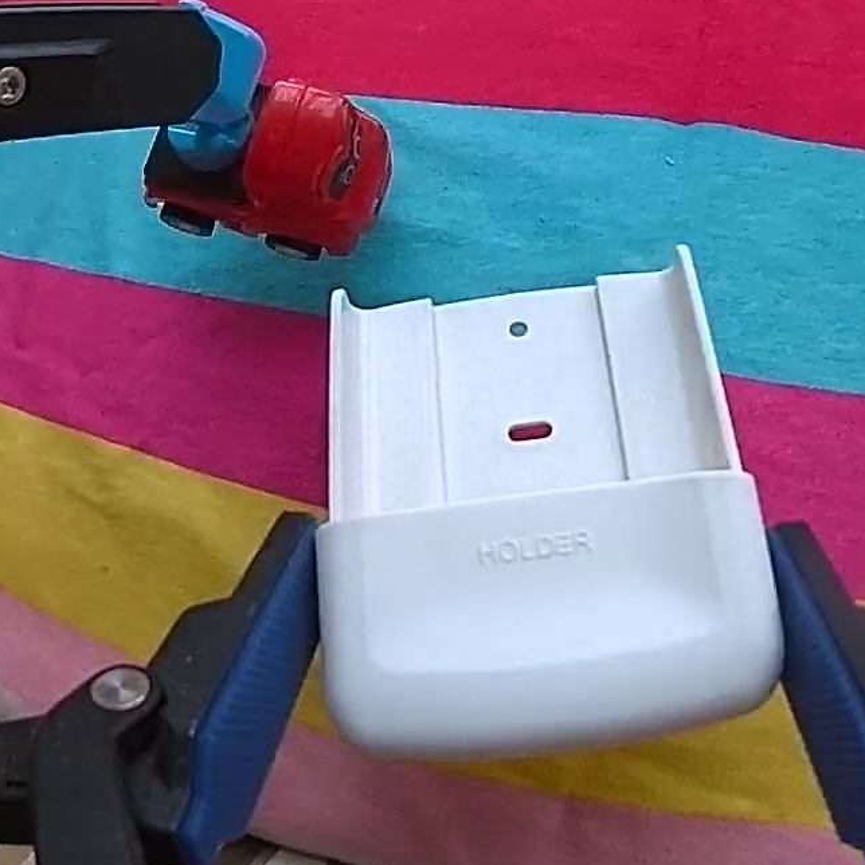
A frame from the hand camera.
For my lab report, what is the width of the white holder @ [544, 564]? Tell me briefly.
From the image, the width of the white holder @ [544, 564] is estimated at 0.060 m.
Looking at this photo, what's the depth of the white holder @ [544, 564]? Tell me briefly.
The white holder @ [544, 564] sits 0.106 m from the camera.
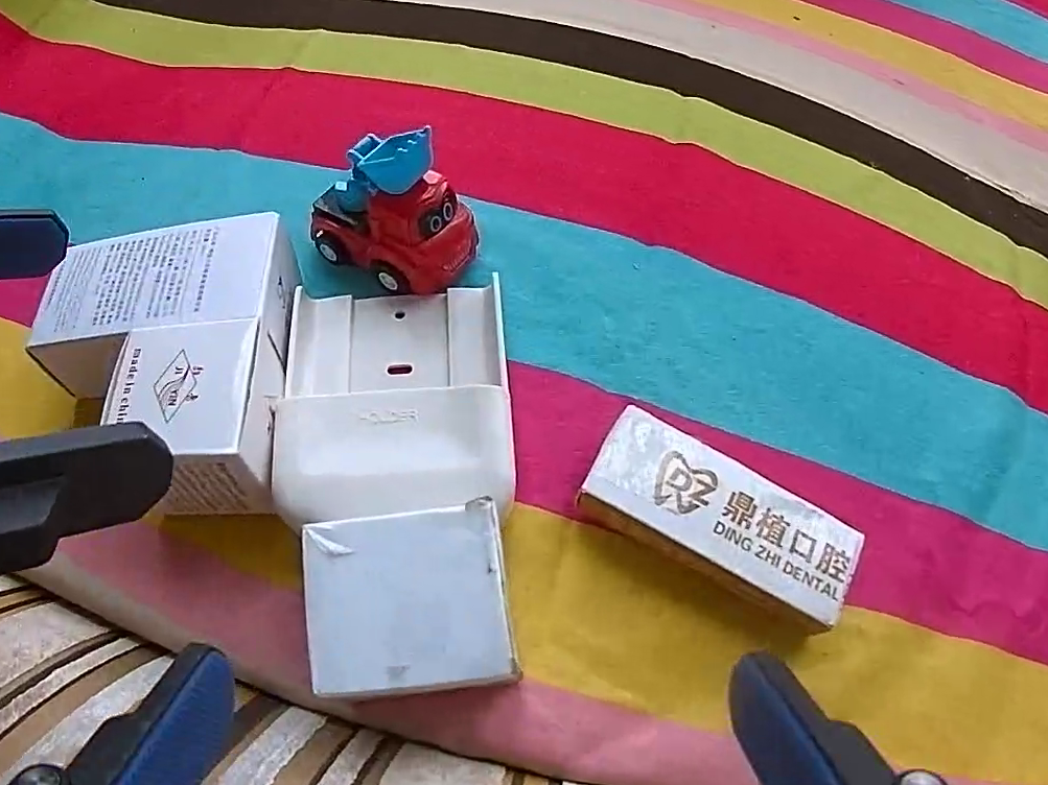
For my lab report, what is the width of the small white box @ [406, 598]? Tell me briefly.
From the image, the width of the small white box @ [406, 598] is estimated at 0.044 m.
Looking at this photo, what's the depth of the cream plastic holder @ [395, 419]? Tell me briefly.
The cream plastic holder @ [395, 419] sits 0.164 m from the camera.
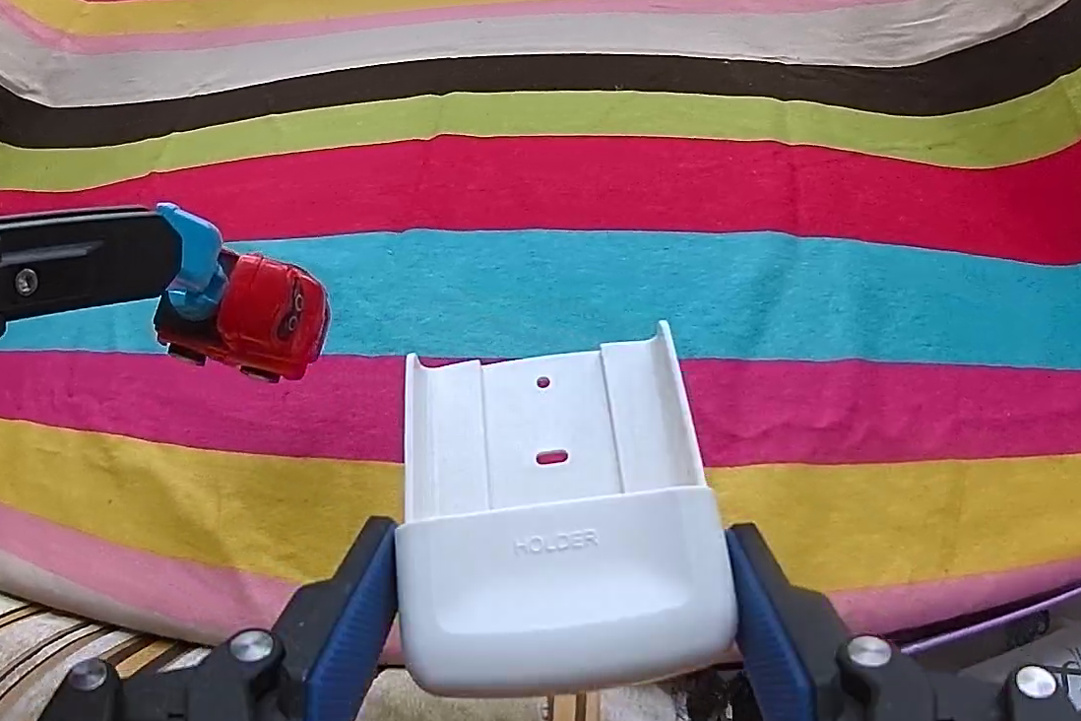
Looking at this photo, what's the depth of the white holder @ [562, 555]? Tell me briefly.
The white holder @ [562, 555] sits 0.106 m from the camera.
